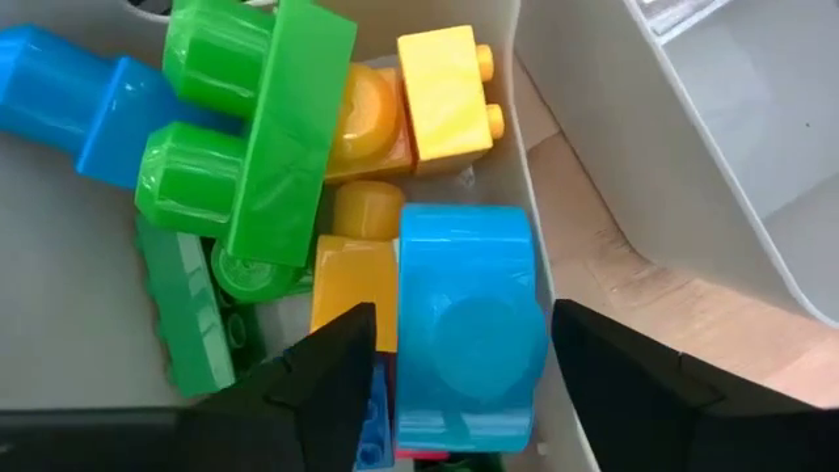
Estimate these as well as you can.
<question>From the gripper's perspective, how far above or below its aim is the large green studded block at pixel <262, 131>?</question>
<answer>A correction of 46 mm up.</answer>
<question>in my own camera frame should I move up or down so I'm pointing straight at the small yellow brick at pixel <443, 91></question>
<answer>Up, toward the small yellow brick at pixel <443, 91>.</answer>
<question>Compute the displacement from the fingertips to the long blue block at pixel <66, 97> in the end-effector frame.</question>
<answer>It needs 95 mm to the left, 53 mm up and 9 mm forward.</answer>
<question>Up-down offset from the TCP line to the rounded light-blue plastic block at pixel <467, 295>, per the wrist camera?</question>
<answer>Target offset 10 mm up.</answer>
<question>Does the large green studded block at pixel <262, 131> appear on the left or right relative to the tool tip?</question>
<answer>From what I can see, left.</answer>
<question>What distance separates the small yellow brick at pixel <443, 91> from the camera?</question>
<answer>Its depth is about 107 mm.</answer>
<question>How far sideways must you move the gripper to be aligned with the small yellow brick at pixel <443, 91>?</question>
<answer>Something like 5 mm to the left.</answer>
